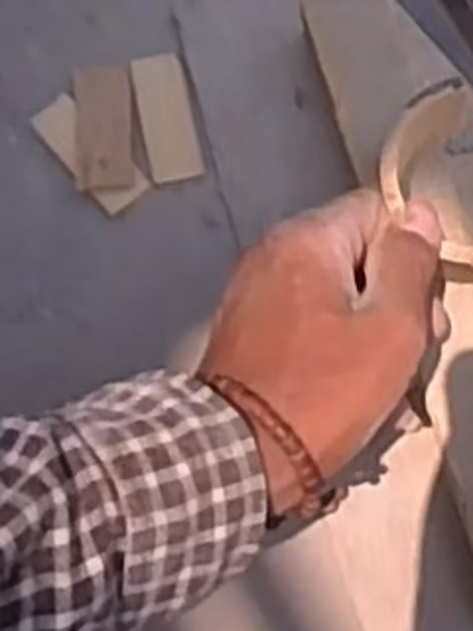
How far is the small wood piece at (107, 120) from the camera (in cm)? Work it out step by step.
Edge pixels: (101, 65), (107, 189)
Actual size: about 5.9 cm
Size in the image = sqrt((107 - 101)^2 + (189 - 65)^2) = 124 px
Focal length: about 1150 px
Depth = focal length * actual size / size in the image = 1150 * 5.9 / 124 = 54.7 cm
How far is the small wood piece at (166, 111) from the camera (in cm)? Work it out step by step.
Edge pixels: (153, 56), (179, 180)
Actual size: about 6.1 cm
Size in the image = sqrt((179 - 153)^2 + (180 - 56)^2) = 127 px
Depth = focal length * actual size / size in the image = 1150 * 6.1 / 127 = 55.2 cm
